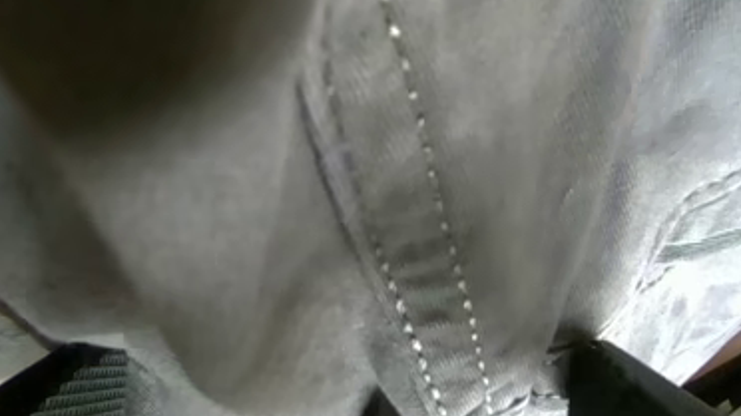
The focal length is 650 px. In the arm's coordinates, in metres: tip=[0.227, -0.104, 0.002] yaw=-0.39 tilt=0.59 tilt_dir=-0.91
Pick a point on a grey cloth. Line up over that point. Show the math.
Grey cloth: at (371, 80)
Spot straight below the gripper: (324, 334)
Gap right in the picture ≈ 0.011 m
Gap up in the picture ≈ 0.040 m
Picture right, in the arm's axes = (cos(yaw), sin(yaw)) = (cos(-0.39), sin(-0.39)) = (0.925, -0.380)
Picture up, in the arm's axes = (-sin(yaw), cos(yaw)) = (0.380, 0.925)
Move = gap right × picture right + gap up × picture up = 0.011 × (0.925, -0.380) + 0.040 × (0.380, 0.925) = (0.025, 0.033) m
Target = tip + move = (0.227, -0.104) + (0.025, 0.033) = (0.252, -0.071) m
Length of the move = √(0.025² + 0.033²) = 0.041 m
Lined up before moving (within 0.02 m)? 0.041 ≥ 0.02, so no
